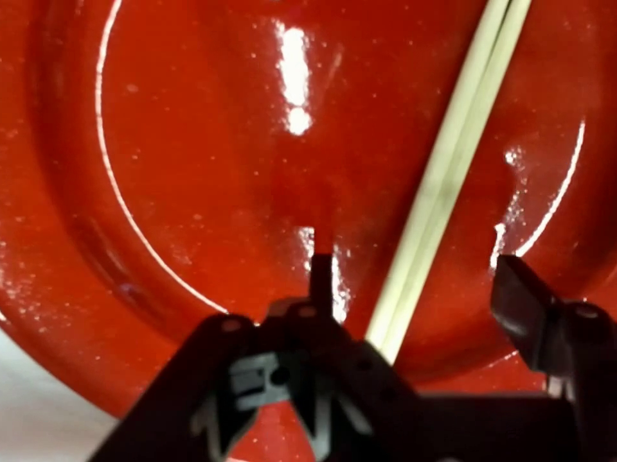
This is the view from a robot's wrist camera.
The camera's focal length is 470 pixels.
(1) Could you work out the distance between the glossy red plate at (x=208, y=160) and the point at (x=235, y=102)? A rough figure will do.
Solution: That's roughly 2 cm.
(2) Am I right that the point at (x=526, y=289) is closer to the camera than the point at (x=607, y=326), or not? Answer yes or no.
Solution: No.
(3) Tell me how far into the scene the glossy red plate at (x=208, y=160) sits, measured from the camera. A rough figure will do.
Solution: 15 cm from the camera.
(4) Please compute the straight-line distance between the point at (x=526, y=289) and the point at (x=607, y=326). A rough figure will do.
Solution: 3 cm
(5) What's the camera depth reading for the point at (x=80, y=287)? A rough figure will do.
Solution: Depth: 16 cm.
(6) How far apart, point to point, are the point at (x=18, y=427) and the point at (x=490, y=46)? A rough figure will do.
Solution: About 19 cm, straight-line.
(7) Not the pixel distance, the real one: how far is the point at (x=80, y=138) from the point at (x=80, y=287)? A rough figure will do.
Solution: Looks like 5 cm.
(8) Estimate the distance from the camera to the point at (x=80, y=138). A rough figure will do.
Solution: Looks like 15 cm.
